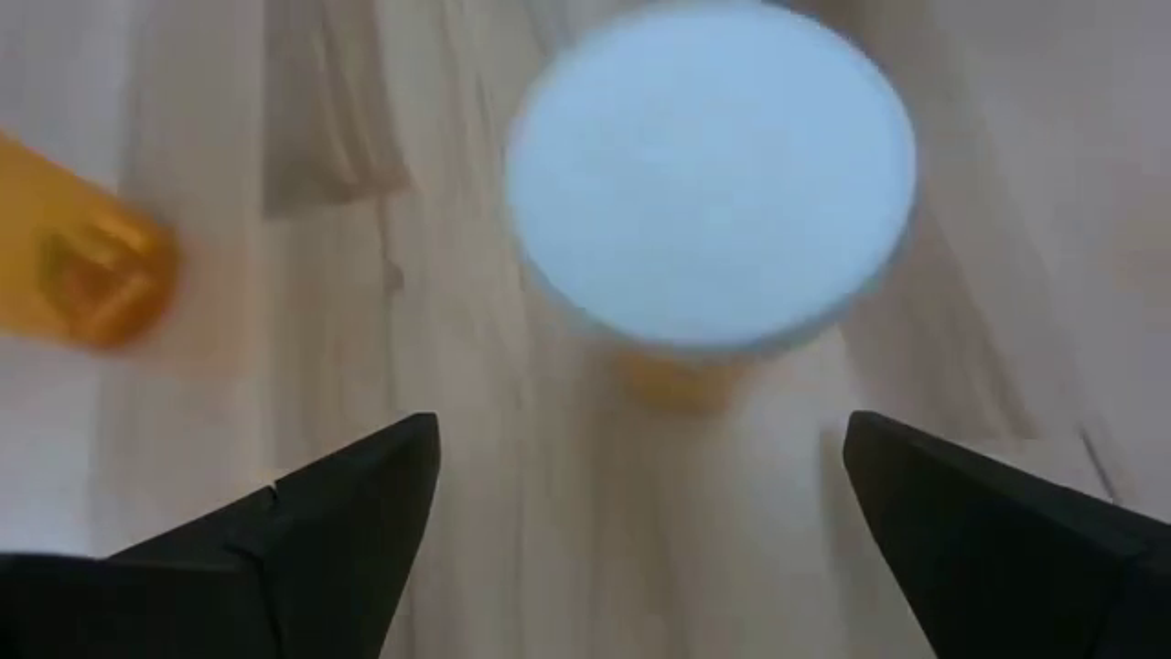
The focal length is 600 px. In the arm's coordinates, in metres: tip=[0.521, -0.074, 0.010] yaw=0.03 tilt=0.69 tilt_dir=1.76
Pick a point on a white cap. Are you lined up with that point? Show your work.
White cap: pixel (712, 174)
Spot straight below the gripper: (648, 446)
Gap right in the image ~ 0.011 m
Gap up in the image ~ 0.023 m
Image right, in the arm's axes = (cos(yaw), sin(yaw)) = (cos(0.03), sin(0.03)) = (1.000, 0.030)
Image up, in the arm's axes = (-sin(yaw), cos(yaw)) = (-0.030, 1.000)
Move = gap right * image right + gap up * image up = 0.011 * (1.000, 0.030) + 0.023 * (-0.030, 1.000) = (0.010, 0.023) m
Target = tip + move = (0.521, -0.074) + (0.010, 0.023) = (0.531, -0.051) m
Length of the move = sqrt(0.010**2 + 0.023**2) = 0.025 m
Lined up (within 0.02 m)? 0.025 >= 0.02, so no
